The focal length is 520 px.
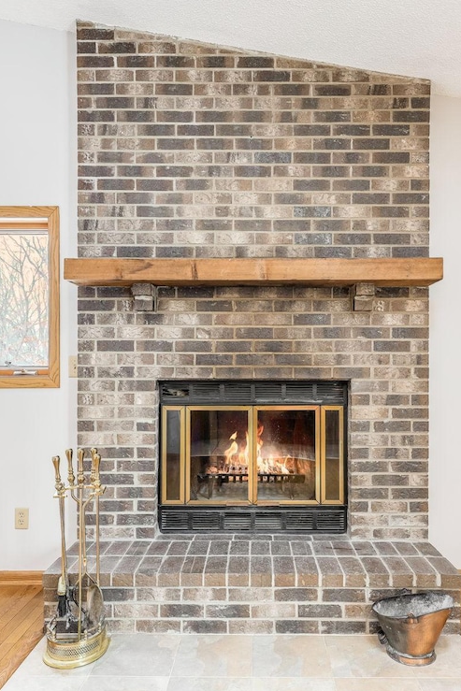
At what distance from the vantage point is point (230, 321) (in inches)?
98.3

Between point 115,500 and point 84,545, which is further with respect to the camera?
point 115,500

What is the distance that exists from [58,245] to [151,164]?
0.60m

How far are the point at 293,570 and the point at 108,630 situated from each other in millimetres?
792

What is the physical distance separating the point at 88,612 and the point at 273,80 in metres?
2.43

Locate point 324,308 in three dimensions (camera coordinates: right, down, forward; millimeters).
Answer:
(450, -176, 2472)

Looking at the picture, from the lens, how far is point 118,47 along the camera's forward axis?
8.28 feet

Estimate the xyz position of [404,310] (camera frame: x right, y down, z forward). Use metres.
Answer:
(0.83, -0.16, 2.46)

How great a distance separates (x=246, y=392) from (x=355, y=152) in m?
1.24

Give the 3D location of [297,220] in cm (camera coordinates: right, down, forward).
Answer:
(32, -58, 246)

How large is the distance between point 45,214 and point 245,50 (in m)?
1.22

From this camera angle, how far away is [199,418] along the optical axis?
2571 mm

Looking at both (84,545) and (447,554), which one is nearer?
(84,545)

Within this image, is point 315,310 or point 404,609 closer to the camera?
point 404,609

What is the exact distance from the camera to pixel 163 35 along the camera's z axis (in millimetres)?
2514

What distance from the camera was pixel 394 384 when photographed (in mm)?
2455

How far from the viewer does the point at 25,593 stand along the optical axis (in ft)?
8.22

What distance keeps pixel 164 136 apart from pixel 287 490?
1.80 metres

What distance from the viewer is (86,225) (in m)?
2.51

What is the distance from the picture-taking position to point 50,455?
8.51 feet

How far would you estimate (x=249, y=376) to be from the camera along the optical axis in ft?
8.20
